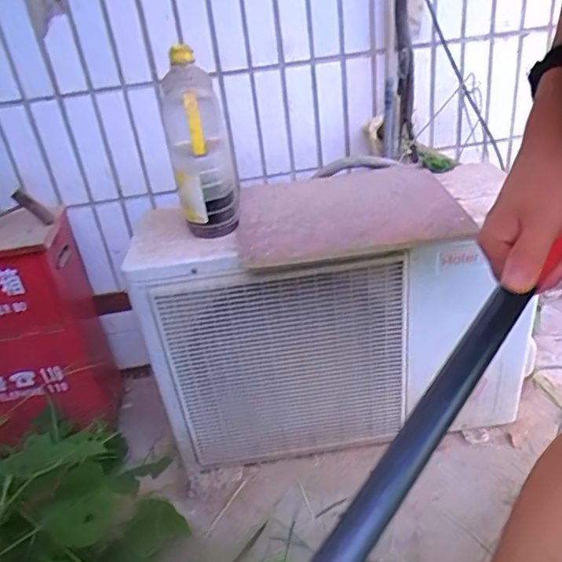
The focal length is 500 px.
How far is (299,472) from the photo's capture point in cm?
112.2

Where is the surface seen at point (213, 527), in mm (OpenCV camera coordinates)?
(-137, 504, 1012)

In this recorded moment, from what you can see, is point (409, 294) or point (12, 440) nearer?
point (409, 294)

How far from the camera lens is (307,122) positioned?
1.17 m

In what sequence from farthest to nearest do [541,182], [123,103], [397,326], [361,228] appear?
[123,103] > [397,326] > [361,228] > [541,182]

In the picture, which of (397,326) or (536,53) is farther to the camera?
(536,53)

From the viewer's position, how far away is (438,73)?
113.6cm

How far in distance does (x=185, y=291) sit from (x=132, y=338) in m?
0.60

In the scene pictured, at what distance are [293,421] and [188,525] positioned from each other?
0.969 feet

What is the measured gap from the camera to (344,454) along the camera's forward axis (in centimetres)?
114.0

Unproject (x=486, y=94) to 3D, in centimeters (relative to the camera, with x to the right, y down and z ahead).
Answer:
(49.1, -44.6, 118.7)

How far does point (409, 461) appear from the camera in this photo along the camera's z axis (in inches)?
11.82

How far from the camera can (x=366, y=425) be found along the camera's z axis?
109.0 centimetres

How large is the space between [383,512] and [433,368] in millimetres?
781

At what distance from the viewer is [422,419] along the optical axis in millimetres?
317

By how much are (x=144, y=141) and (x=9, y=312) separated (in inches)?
18.49

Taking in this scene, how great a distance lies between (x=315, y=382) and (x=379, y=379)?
134 mm

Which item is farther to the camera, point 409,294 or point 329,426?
point 329,426

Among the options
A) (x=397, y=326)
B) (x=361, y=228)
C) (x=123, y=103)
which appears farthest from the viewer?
(x=123, y=103)

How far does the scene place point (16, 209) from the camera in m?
1.03

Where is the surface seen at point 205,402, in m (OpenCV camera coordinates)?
(-0.157, 0.251, 1.028)

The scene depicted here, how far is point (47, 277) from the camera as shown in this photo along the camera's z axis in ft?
3.53

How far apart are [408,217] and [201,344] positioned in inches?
17.72
